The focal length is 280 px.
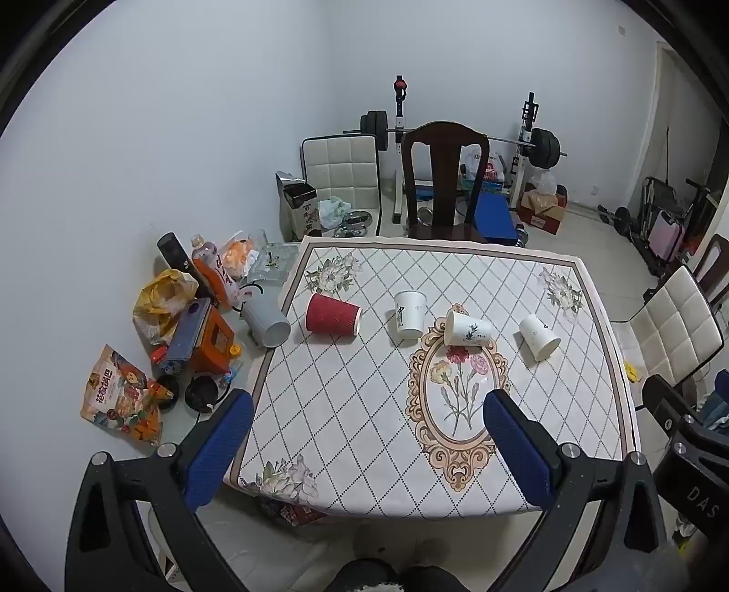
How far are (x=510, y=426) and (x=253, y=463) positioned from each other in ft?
1.733

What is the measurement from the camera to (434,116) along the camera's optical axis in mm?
1803

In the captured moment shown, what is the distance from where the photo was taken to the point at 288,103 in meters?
1.059

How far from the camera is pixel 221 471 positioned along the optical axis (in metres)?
0.076

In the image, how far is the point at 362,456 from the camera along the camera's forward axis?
0.456 m

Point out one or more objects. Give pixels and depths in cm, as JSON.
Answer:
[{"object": "dark wooden chair", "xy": [444, 182], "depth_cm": 122.2}, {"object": "red ribbed cup", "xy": [331, 315], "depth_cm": 57.9}, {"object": "patterned tablecloth", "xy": [365, 410], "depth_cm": 51.4}, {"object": "grey cup", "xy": [267, 324], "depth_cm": 56.7}]

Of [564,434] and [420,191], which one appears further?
[420,191]

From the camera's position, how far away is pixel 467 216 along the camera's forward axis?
4.499 ft

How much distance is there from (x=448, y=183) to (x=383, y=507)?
131.5cm

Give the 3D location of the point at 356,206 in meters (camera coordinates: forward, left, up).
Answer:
(1.496, 0.056, 0.564)

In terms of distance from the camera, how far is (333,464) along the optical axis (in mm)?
450

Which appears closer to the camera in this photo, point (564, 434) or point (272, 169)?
point (564, 434)

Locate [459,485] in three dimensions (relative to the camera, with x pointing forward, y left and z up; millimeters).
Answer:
(403, -165, -316)

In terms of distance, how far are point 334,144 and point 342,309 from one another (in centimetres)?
111.8

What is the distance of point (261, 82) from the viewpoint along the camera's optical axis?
31.55 inches

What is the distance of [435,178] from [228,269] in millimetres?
1021

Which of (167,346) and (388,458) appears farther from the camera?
(167,346)

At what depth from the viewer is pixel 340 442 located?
0.477 m
